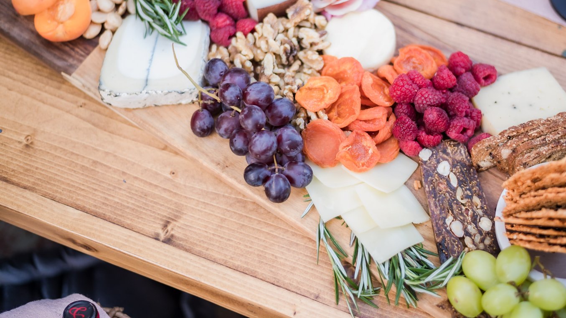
| the stacked cheese slice at (371, 204) grasp width | 0.075 m |
| direct distance the blue cheese wedge at (152, 66)–the stacked cheese slice at (371, 204) | 0.221 m |
| the blue cheese wedge at (152, 66) range from camera | 0.604 m |
| true width of the blue cheese wedge at (152, 66) | 0.097 m |
